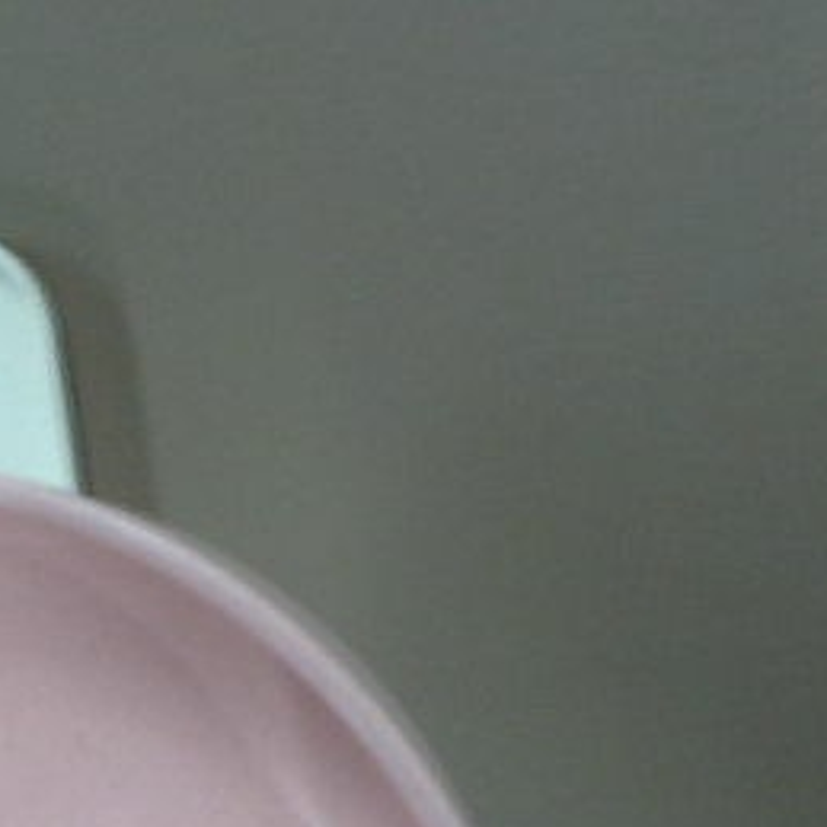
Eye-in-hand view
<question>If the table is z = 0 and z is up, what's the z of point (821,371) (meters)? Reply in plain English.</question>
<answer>Its height is 0.000m.</answer>
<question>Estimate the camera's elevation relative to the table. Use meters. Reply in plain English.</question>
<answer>It's 0.352m up.</answer>
